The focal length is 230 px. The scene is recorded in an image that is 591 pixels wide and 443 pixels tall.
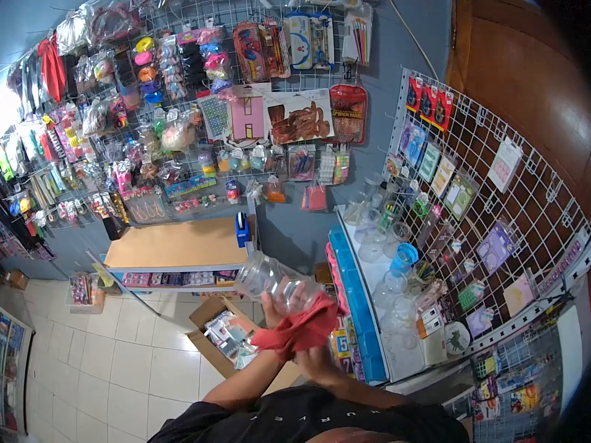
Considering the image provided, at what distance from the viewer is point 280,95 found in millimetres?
739

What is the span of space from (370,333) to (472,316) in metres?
0.439

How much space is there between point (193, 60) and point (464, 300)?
1.234m

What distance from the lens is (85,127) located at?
0.533 metres

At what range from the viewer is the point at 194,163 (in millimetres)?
931

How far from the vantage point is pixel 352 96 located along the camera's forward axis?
29.89 inches

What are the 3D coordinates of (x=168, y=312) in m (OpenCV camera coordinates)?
(-0.960, 0.710, 1.455)

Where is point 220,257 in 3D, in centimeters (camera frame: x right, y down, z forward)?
(-39.6, 19.0, 115.6)

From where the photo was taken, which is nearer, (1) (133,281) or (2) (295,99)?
(2) (295,99)

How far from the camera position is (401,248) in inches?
33.26

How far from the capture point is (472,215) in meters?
0.586

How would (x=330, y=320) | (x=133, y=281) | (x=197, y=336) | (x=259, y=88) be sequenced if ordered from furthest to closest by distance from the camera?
(x=133, y=281)
(x=197, y=336)
(x=259, y=88)
(x=330, y=320)

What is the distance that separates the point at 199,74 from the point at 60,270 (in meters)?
2.234

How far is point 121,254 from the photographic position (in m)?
1.005

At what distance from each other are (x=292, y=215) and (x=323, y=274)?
2.014 ft

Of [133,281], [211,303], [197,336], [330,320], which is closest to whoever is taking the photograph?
[330,320]

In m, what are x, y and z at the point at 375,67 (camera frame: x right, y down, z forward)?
(0.335, -0.601, 0.706)

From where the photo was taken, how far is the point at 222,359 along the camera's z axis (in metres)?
0.801

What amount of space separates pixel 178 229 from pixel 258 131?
0.664 meters

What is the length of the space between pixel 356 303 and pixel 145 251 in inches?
44.76

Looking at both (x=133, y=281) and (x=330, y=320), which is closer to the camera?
(x=330, y=320)

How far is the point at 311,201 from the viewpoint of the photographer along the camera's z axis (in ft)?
3.602

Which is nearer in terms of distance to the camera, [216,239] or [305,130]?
[305,130]
